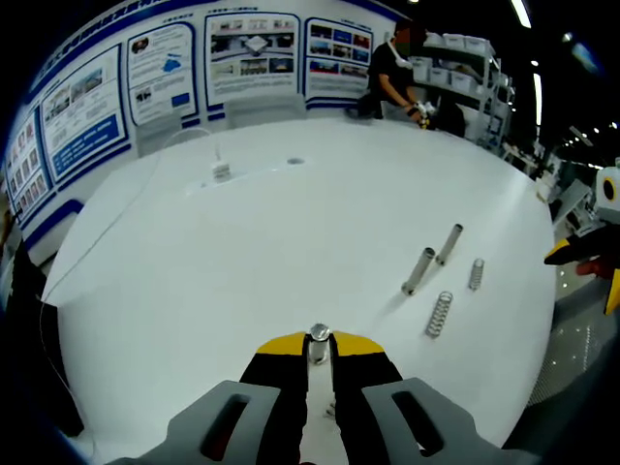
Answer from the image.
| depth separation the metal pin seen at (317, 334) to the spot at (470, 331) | 43 mm. |
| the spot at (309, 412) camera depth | 112 mm. |
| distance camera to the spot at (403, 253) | 241 mm. |
